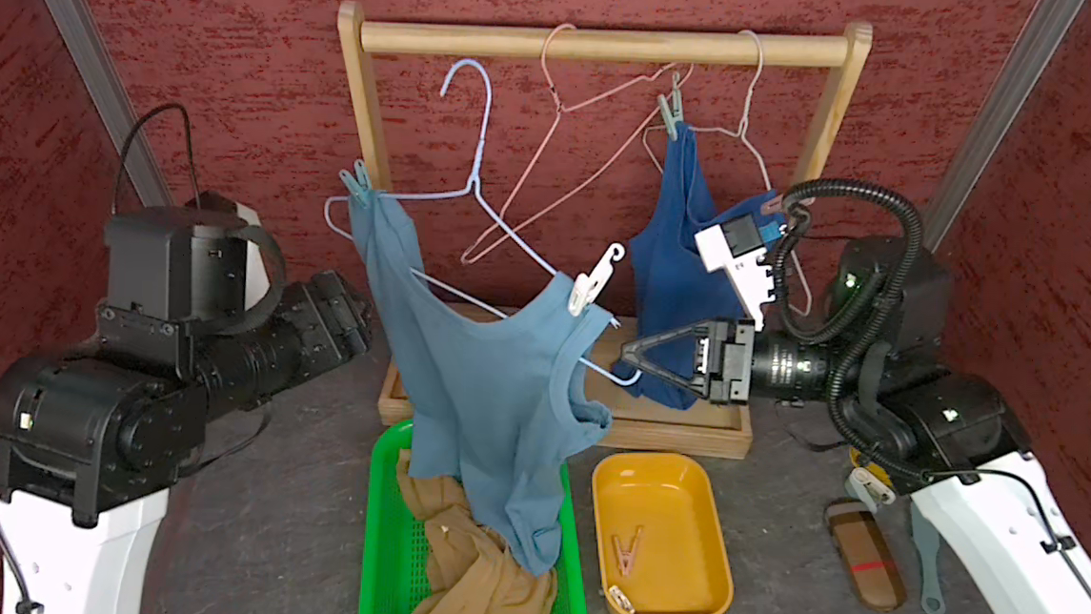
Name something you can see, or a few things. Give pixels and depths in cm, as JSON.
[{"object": "teal clothespin", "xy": [674, 119], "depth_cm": 86.6}]
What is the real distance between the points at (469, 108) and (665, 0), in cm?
28.2
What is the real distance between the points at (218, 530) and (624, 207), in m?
0.766
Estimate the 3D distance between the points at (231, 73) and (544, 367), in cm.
63.1
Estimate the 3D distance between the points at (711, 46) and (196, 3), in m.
0.624
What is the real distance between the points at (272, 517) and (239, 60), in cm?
62.0
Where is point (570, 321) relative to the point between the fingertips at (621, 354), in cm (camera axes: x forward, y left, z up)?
2.3, 4.1, 3.0
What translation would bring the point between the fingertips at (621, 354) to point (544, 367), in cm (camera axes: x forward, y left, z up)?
6.1, 6.2, -0.9
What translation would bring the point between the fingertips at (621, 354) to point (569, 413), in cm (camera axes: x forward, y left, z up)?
10.4, 3.6, -5.3
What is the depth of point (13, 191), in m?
0.773
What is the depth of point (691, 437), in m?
1.020
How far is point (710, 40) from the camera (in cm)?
70.5
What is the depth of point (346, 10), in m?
0.707
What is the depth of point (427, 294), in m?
0.705
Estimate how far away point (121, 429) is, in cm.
32.9
